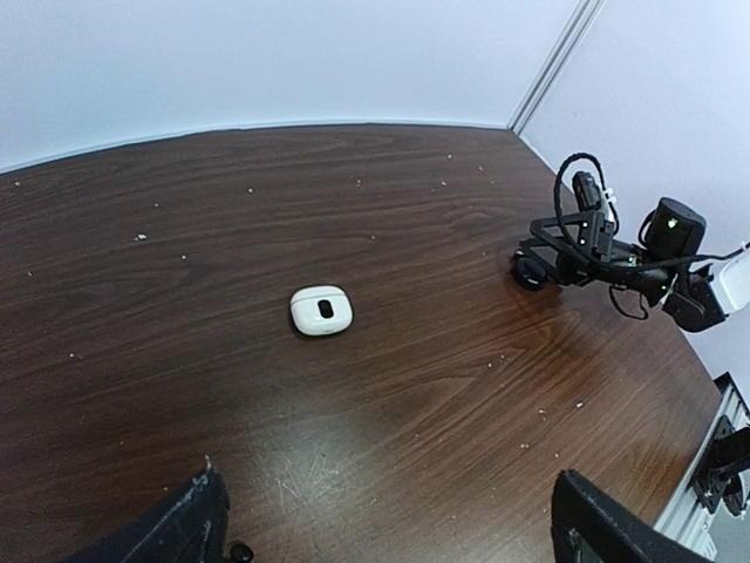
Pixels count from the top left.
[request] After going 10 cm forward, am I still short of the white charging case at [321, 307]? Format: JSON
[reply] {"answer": true}
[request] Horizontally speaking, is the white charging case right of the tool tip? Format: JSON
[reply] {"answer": false}
